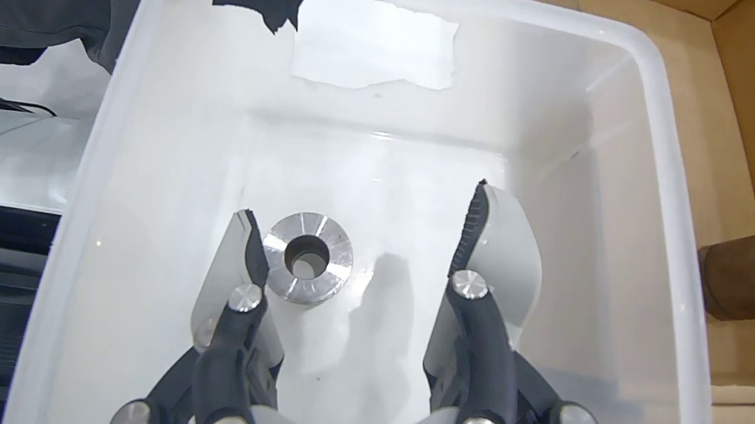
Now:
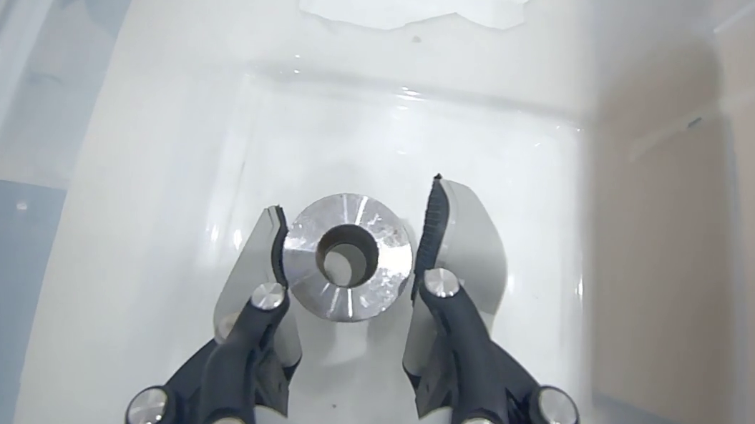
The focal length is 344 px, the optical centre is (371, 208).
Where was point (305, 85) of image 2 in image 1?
[291, 126]
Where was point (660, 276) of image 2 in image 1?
[558, 266]
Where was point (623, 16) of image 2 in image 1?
[521, 82]
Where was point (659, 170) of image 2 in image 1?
[556, 189]
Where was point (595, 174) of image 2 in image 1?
[518, 193]
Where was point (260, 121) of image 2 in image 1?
[256, 155]
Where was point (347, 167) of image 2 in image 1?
[325, 191]
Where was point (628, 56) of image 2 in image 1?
[531, 107]
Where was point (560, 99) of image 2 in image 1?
[489, 136]
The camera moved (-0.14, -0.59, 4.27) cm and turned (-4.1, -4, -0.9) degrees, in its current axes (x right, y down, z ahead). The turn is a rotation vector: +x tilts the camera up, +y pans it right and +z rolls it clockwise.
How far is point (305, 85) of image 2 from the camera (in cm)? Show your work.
Same point in image 1: (291, 126)
Lens distortion: small
Without the rotation = (291, 126) rotated by (4.1, 4, 0.9) degrees = (316, 100)
Shift in y = 100 − 85 = 15 px
Pixels from centre = 100 − 208 = -108 px
Depth = (focal length × move down − pixels from centre × move ahead) ÷ shift = (344 × (-0.59) − (-108) × 4.27) ÷ 15 = (-202.96 − (-461.16)) ÷ 15 = 258.2 ÷ 15 = 17.2 cm
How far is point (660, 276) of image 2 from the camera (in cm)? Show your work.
Same point in image 1: (558, 266)
Lens distortion: too large to triangulate
Depth by eye ≈ 11.7 cm
